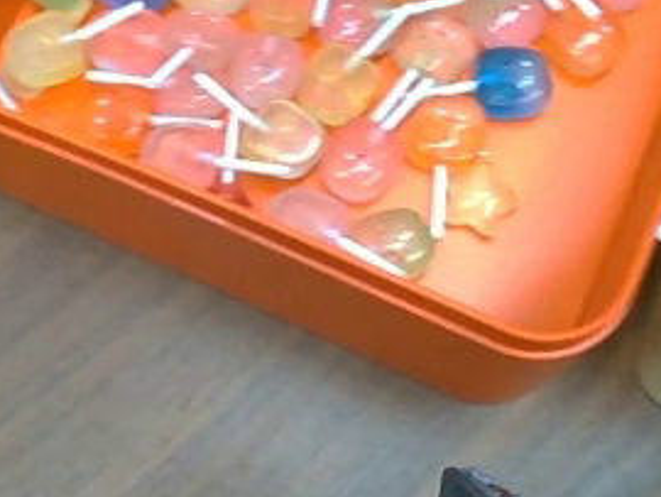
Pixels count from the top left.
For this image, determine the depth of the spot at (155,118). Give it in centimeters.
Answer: 27 cm
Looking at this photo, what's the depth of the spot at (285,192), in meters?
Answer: 0.26 m
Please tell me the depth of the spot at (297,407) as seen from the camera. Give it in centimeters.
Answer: 25 cm
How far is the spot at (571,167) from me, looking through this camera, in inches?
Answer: 11 in
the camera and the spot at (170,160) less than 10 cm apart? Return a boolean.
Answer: false
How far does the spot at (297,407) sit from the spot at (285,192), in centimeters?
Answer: 6 cm
